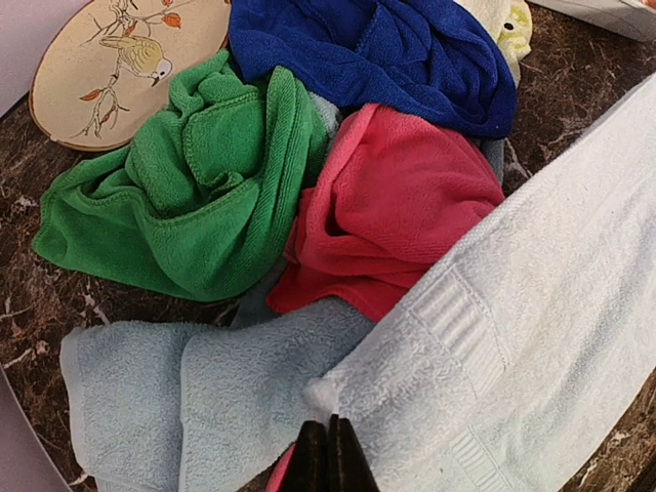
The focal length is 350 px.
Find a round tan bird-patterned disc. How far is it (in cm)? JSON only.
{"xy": [106, 72], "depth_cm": 24.6}
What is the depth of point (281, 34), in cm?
23.4
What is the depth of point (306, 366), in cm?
18.3
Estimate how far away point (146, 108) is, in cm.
24.0
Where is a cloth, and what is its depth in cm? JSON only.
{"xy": [404, 185], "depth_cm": 17.6}
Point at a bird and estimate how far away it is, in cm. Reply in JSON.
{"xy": [139, 53], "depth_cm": 25.0}
